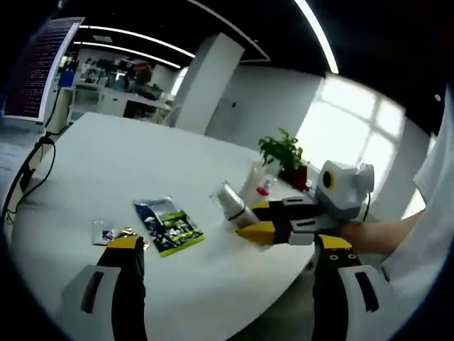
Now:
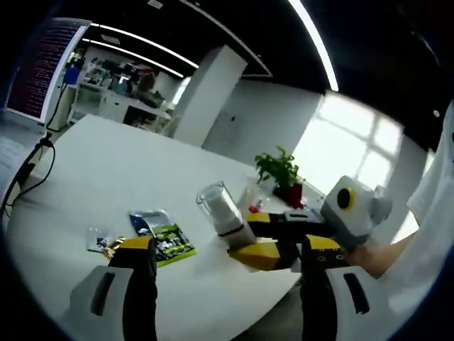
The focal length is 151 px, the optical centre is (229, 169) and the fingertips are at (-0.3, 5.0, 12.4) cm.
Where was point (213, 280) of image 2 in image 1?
[225, 264]
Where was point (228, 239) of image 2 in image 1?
[235, 222]
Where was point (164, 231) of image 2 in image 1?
[171, 218]
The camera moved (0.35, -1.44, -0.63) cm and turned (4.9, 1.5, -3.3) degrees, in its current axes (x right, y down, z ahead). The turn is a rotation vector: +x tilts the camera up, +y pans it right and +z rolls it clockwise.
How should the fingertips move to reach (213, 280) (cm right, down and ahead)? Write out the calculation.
Same point in image 1: (225, 264)
Lens distortion: too large to triangulate
Estimated depth ~ 25.9 cm
Right of the camera ~ -3.5 cm
Down from the camera ~ 23.8 cm
From the fingertips = (right, down, depth) - fingertips = (-3.5, 23.8, 25.9) - (-0.3, 5.0, 12.4) = (-3.2, 18.8, 13.5) cm
Would closing now pinch that exact spot? no
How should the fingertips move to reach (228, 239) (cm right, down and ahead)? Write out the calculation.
Same point in image 1: (235, 222)
Lens distortion: small
Corrected for the turn = (235, 222) rotated by (-4.9, -1.5, 3.3) degrees = (228, 237)
Disparity in y = 237 - 239 = -2 px, too small to triangulate
Estimated depth ~ 13.5 cm
Right of the camera ~ -0.2 cm
Down from the camera ~ 6.8 cm
From the fingertips = (right, down, depth) - fingertips = (-0.2, 6.8, 13.5) - (-0.3, 5.0, 12.4) = (0.1, 1.8, 1.1) cm
Would closing now pinch that exact spot? maybe
